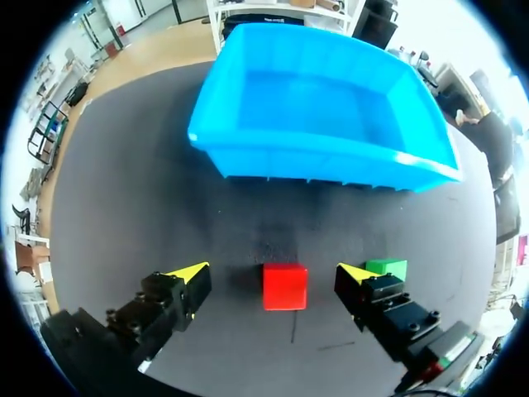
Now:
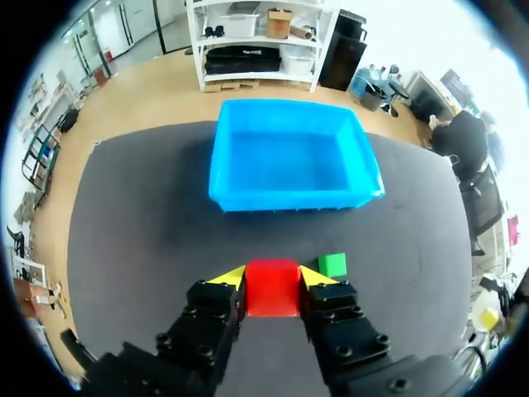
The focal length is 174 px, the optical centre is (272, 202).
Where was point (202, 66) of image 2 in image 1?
[220, 32]
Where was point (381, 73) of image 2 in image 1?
[411, 57]
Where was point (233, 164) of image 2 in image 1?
[246, 106]
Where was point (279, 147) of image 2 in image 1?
[316, 92]
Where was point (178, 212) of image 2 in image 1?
[159, 176]
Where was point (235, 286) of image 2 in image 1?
on the gripper
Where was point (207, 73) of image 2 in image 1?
[225, 38]
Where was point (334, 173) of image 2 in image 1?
[389, 138]
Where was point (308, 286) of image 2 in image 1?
on the gripper
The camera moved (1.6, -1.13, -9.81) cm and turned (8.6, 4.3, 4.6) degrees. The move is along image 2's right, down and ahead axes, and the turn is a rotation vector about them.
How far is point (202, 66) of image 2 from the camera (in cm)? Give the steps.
Match in image 1: (220, 32)
Lens distortion: too large to triangulate
Depth ≈ 116.0 cm
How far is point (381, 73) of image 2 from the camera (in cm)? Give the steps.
Match in image 1: (411, 57)
Lens distortion: too large to triangulate
Depth ≈ 125.7 cm
